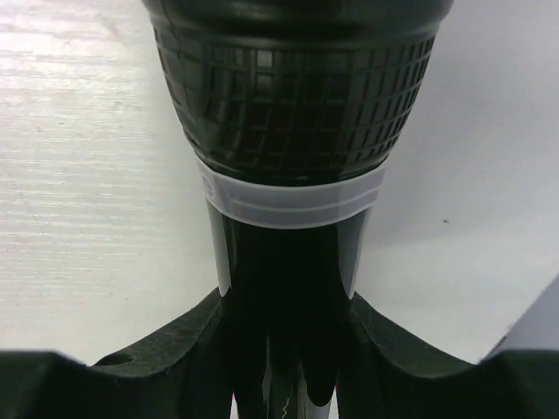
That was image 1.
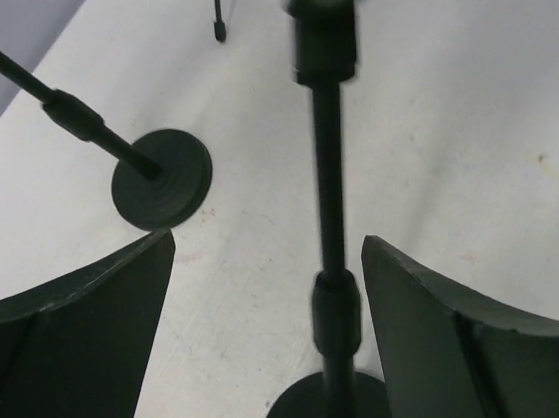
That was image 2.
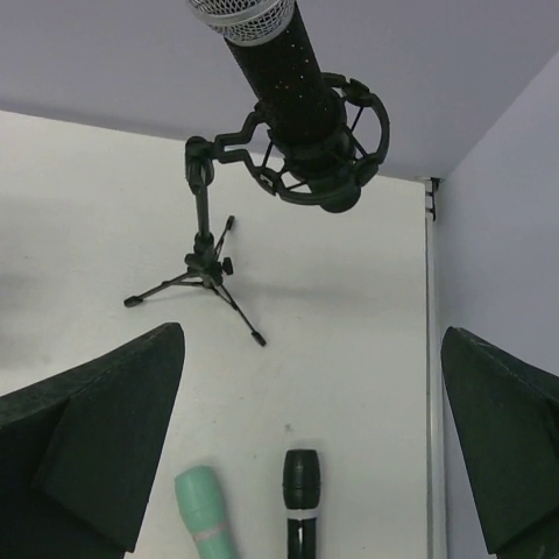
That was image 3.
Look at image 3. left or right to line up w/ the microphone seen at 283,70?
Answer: Left
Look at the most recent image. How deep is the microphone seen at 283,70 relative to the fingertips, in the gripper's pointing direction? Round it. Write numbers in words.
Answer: Fifteen centimetres
